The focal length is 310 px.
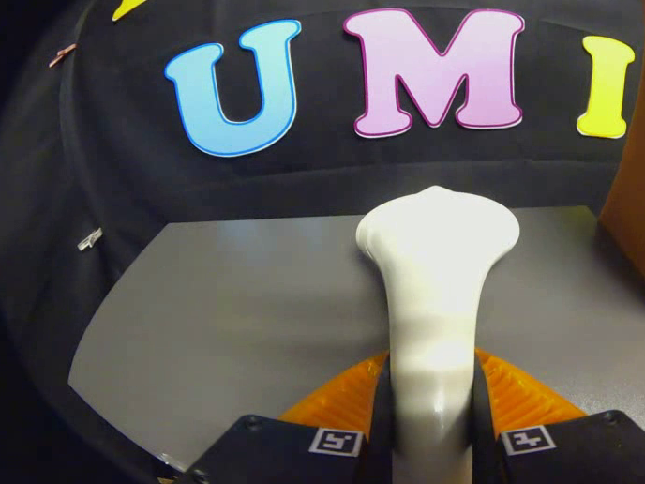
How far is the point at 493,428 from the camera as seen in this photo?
68 mm

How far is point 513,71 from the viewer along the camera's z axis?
0.46 meters

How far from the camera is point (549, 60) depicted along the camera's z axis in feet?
1.35

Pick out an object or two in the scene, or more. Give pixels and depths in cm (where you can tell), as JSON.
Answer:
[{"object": "white garment steamer", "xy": [434, 289]}, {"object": "grey table", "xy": [239, 317], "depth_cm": 23.7}]

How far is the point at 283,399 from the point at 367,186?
22.90 inches

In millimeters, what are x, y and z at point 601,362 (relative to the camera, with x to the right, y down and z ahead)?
(159, 93, 116)

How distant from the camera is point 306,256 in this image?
0.28 metres

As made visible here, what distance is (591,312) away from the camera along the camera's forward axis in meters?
0.14

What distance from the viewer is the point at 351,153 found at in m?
0.63

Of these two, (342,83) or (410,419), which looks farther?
(342,83)

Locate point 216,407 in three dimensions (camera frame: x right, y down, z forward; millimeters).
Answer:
(-86, 125, 172)

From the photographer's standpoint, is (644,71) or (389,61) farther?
(389,61)

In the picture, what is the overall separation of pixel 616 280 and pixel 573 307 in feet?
0.17

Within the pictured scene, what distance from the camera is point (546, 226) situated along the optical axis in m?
0.22

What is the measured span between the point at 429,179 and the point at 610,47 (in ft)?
2.08

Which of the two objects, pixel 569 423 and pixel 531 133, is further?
pixel 531 133

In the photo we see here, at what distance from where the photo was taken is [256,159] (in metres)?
0.66

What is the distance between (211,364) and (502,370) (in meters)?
0.19
